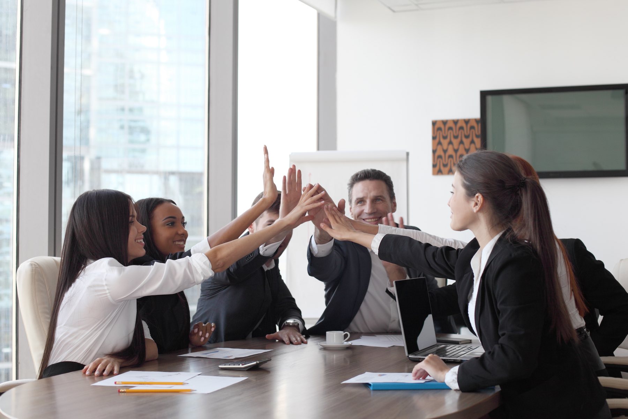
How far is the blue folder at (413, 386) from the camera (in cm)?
149.6
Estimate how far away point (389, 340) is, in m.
2.436
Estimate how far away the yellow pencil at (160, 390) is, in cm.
147.6
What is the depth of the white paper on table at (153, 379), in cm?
163.6
